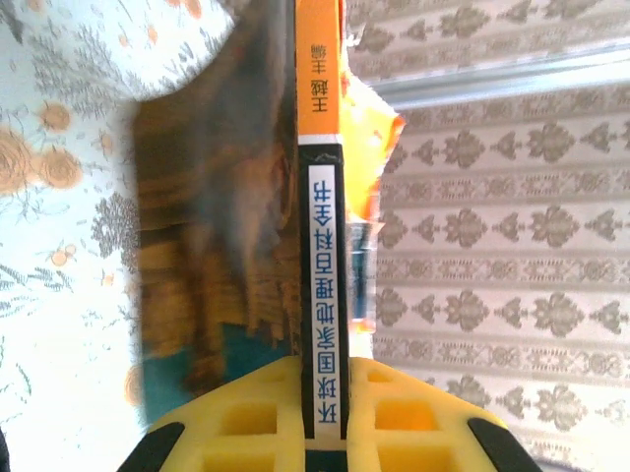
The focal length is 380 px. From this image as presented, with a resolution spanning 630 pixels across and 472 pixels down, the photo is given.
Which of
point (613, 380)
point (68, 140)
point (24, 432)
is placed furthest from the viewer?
point (613, 380)

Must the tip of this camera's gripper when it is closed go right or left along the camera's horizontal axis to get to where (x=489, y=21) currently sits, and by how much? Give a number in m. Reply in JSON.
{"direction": "right", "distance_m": 0.242}

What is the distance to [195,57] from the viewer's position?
441 mm

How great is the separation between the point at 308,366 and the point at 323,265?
0.70 inches

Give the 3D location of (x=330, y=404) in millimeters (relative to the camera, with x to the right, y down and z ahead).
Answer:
(2, 30, 67)

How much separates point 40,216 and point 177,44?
243 millimetres

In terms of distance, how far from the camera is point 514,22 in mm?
538

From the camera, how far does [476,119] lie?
677 mm

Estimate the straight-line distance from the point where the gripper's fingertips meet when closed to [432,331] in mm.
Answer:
610

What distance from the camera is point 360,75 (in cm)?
69.1

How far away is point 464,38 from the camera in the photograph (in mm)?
578

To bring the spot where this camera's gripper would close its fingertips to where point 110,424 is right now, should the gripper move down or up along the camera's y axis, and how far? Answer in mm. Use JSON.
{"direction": "down", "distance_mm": 128}

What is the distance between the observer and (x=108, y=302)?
328mm

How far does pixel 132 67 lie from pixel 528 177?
1.962 ft

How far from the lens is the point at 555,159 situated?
0.625 m

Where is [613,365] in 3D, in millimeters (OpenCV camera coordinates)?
(440, 192, 566)

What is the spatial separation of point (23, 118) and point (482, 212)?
625 mm

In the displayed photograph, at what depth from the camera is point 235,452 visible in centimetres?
5.9

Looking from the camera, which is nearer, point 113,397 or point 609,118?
point 113,397

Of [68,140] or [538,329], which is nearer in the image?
[68,140]

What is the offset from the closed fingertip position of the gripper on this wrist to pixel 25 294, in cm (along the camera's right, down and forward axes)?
(-20.6, 0.6, 17.0)

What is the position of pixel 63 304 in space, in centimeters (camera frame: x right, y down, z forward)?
(-19.4, 5.2, 28.9)

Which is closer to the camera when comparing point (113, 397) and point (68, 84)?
point (68, 84)

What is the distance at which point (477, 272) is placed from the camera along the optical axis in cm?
64.5

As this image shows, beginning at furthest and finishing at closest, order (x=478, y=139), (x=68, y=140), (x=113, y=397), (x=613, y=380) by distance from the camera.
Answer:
(x=478, y=139)
(x=613, y=380)
(x=113, y=397)
(x=68, y=140)

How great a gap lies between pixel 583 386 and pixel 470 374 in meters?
0.160

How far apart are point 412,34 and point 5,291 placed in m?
0.585
